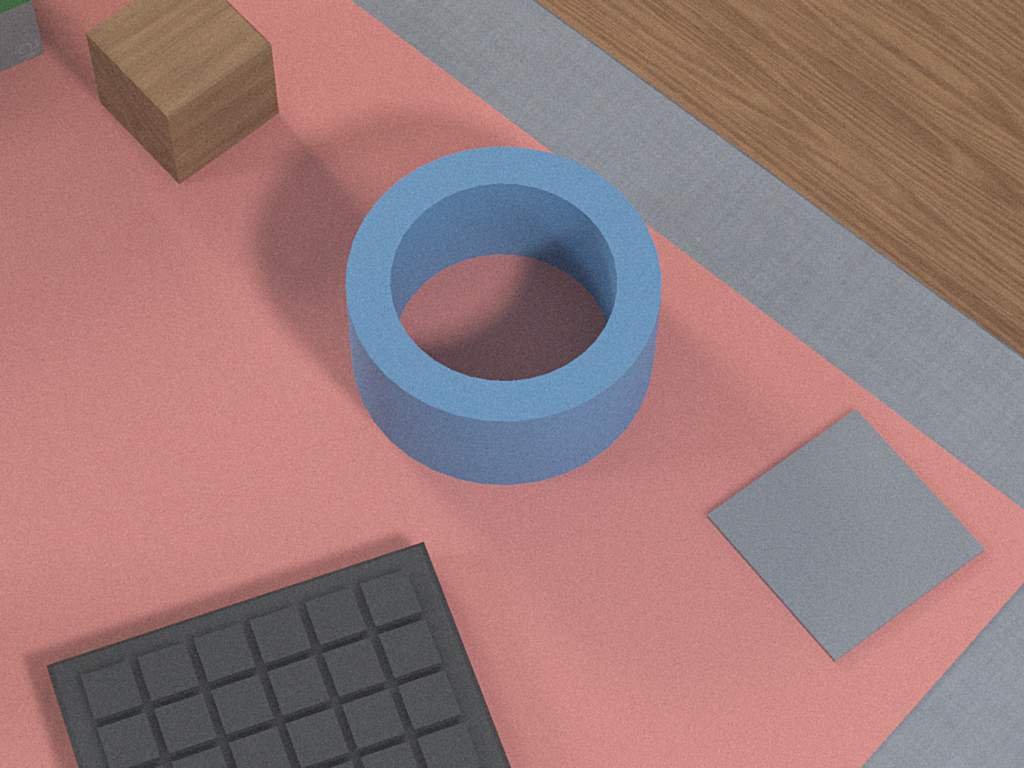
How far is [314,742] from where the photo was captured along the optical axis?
917 millimetres

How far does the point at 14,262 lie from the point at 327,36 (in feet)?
0.476

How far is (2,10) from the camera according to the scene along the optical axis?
40.31 inches

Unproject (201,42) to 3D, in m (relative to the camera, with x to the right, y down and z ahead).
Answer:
(-0.109, -0.120, 1.006)

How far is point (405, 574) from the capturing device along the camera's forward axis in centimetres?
94.4

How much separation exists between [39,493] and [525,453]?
166 millimetres

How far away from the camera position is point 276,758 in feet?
3.000

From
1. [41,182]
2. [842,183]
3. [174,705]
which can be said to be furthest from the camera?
[842,183]

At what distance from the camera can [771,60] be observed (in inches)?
81.38

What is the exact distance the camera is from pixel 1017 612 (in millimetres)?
960

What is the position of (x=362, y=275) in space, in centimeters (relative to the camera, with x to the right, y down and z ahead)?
(-5.0, -3.6, 96.1)

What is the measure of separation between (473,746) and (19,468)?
0.189 m

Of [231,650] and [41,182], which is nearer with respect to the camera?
[231,650]

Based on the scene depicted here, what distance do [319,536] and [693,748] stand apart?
0.145 meters

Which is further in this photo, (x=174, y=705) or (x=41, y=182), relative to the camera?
(x=41, y=182)

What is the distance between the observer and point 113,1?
1069 millimetres

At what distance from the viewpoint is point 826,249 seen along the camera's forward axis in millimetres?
1024
